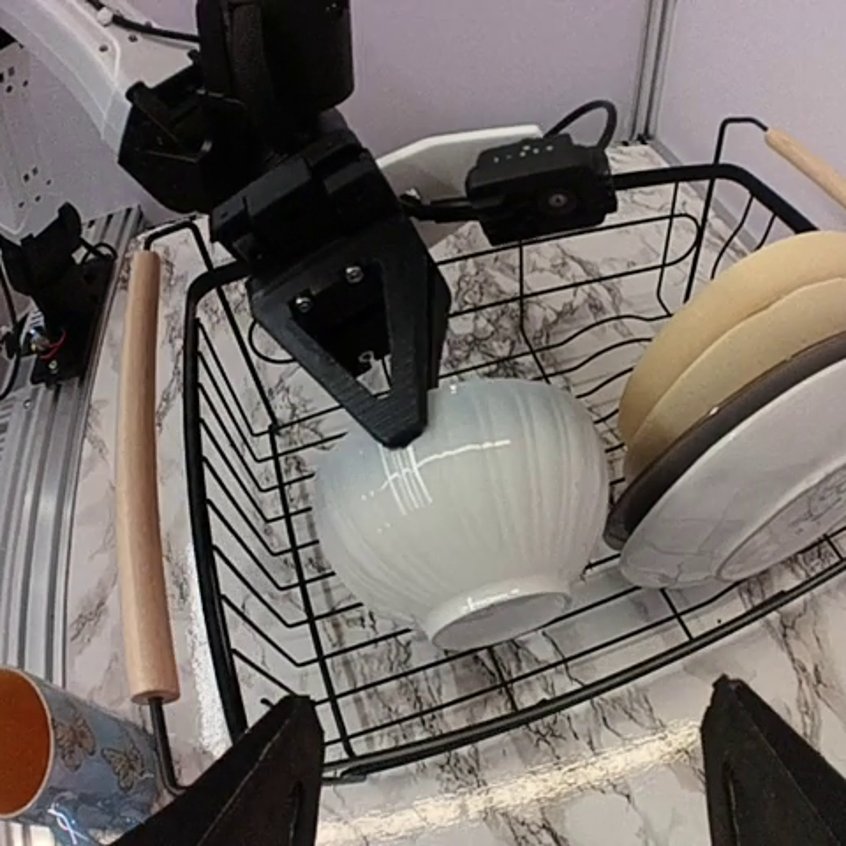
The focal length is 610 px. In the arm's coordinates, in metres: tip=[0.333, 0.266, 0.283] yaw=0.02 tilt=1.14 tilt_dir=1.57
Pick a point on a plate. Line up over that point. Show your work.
Plate: at (834, 427)
Spot straight below the gripper: (488, 800)
Error right in the image ≈ 0.147 m
Error up in the image ≈ 0.127 m
Image right, in the arm's axes = (cos(yaw), sin(yaw)) = (cos(0.02), sin(0.02)) = (1.000, 0.020)
Image up, in the arm's axes = (-sin(yaw), cos(yaw)) = (-0.020, 1.000)
Move = error right × image right + error up × image up = 0.147 × (1.000, 0.020) + 0.127 × (-0.020, 1.000) = (0.144, 0.130) m
New position = tip + move = (0.333, 0.266) + (0.144, 0.130) = (0.477, 0.396) m
Distance to move = √(0.144² + 0.130²) = 0.194 m
Already lined up (within 0.02 m)? 0.194 ≥ 0.02, so no
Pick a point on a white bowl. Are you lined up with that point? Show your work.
White bowl: at (462, 533)
Spot straight below the gripper: (488, 800)
Error right in the image ≈ -0.012 m
Error up in the image ≈ 0.071 m
Image right, in the arm's axes = (cos(yaw), sin(yaw)) = (cos(0.02), sin(0.02)) = (1.000, 0.020)
Image up, in the arm's axes = (-sin(yaw), cos(yaw)) = (-0.020, 1.000)
Move = error right × image right + error up × image up = -0.012 × (1.000, 0.020) + 0.071 × (-0.020, 1.000) = (-0.013, 0.071) m
New position = tip + move = (0.333, 0.266) + (-0.013, 0.071) = (0.320, 0.337) m
Distance to move = √((-0.013)² + 0.071²) = 0.072 m
Lined up (within 0.02 m)? 0.072 ≥ 0.02, so no
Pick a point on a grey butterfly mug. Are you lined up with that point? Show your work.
Grey butterfly mug: at (66, 741)
Spot straight below the gripper: (488, 800)
Error right in the image ≈ -0.212 m
Error up in the image ≈ -0.007 m (measured in the arm's xy plane; from this camera angle, the point appears above the landing spot)
Image right, in the arm's axes = (cos(yaw), sin(yaw)) = (cos(0.02), sin(0.02)) = (1.000, 0.020)
Image up, in the arm's axes = (-sin(yaw), cos(yaw)) = (-0.020, 1.000)
Move = error right × image right + error up × image up = -0.212 × (1.000, 0.020) + (-0.007) × (-0.020, 1.000) = (-0.212, -0.011) m
New position = tip + move = (0.333, 0.266) + (-0.212, -0.011) = (0.121, 0.255) m
Distance to move = √((-0.212)² + (-0.011)²) = 0.212 m
Lined up (within 0.02 m)? 0.212 ≥ 0.02, so no
